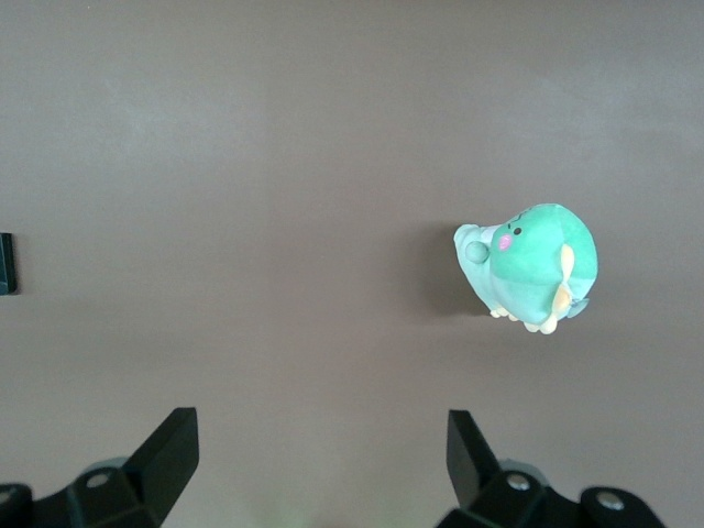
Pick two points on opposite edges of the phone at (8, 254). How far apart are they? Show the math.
Physical span: about 8.2 cm
Endpoints: (8, 233), (8, 294)
Span in pixels = 294 - 233 = 61 px
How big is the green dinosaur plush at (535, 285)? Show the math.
Physical span: about 12.4 cm
Endpoints: (516, 216), (549, 333)
Span in pixels = sqrt((549 - 516)^2 + (333 - 216)^2) = 122 px
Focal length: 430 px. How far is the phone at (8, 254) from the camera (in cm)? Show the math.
Distance from the camera = focal length * physical span / span in pixels = 430 * 8.2 / 61 = 57.8 cm
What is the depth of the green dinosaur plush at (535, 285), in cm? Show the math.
Distance from the camera = focal length * physical span / span in pixels = 430 * 12.4 / 122 = 43.7 cm
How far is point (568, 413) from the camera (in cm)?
63.5
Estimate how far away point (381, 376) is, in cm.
61.9
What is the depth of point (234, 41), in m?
0.53
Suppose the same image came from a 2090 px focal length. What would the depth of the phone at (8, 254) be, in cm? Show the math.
Distance from the camera = focal length * physical span / span in pixels = 2090 * 8.2 / 61 = 281.0 cm
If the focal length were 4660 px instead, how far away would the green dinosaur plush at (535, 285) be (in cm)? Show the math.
Distance from the camera = focal length * physical span / span in pixels = 4660 * 12.4 / 122 = 473.6 cm
